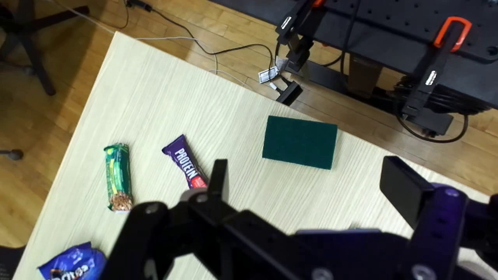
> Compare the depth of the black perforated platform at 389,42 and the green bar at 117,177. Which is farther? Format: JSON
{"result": "green bar"}
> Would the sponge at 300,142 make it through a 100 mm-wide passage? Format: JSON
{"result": true}
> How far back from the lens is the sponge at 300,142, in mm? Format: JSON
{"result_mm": 438}
